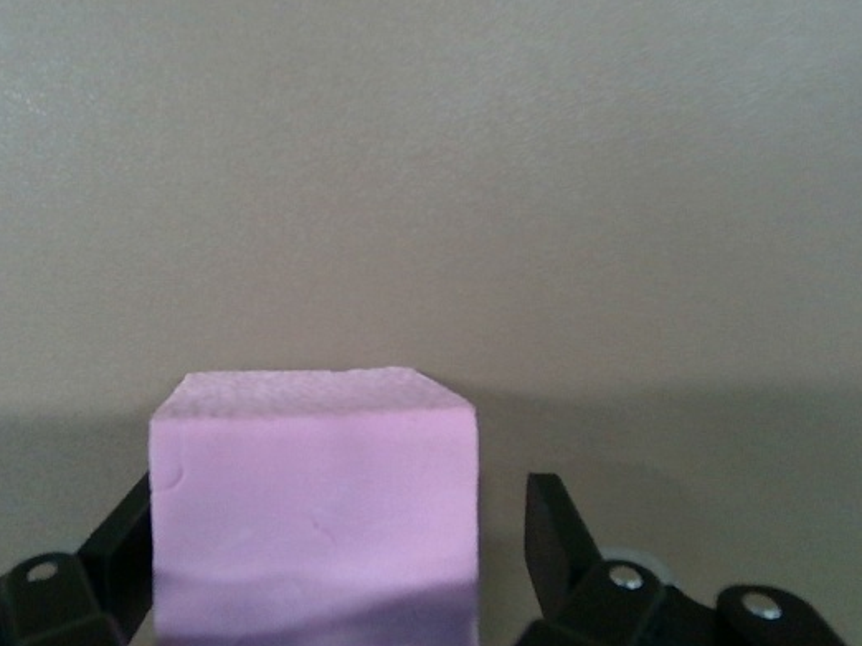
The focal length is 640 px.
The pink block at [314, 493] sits 0.05 m from the gripper's fingertips.
